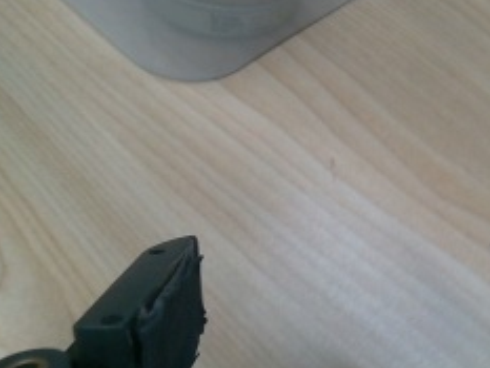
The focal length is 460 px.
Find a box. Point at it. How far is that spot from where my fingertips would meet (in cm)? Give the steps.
Where the fingertips would meet: pixel (348, 257), depth ≈ 11.2 cm
Box: pixel (215, 19), depth ≈ 17.8 cm
Forward = object depth - fingertip depth = 17.8 - 11.2 = 6.6 cm
Right of the fingertips ≈ -4.7 cm
Down from the fingertips ≈ -8.9 cm
Total distance = sqrt(forward^2 + right^2 + down^2) = sqrt(6.6^2 + (-4.7)^2 + (-8.9)^2) = 12.0 cm
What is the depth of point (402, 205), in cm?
16.4
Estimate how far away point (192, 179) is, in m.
0.153
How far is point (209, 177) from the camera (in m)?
0.154
